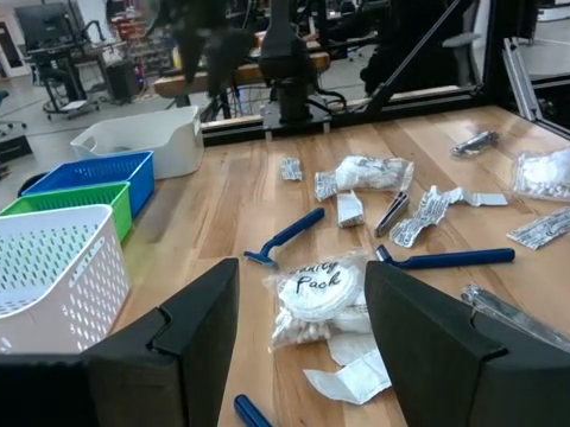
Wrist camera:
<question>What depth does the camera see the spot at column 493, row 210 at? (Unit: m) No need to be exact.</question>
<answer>Roughly 0.37 m.</answer>
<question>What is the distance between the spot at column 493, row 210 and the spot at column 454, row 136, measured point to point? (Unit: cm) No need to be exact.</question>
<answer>I'd say 21 cm.</answer>
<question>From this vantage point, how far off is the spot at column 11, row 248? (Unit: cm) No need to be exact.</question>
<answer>It's roughly 36 cm from the lens.</answer>
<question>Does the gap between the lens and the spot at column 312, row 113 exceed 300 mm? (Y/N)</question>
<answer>Y.</answer>
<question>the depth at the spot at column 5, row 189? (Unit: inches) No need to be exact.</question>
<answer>Around 109 in.</answer>
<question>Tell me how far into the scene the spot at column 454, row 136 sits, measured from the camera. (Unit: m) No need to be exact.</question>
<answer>Around 0.54 m.</answer>
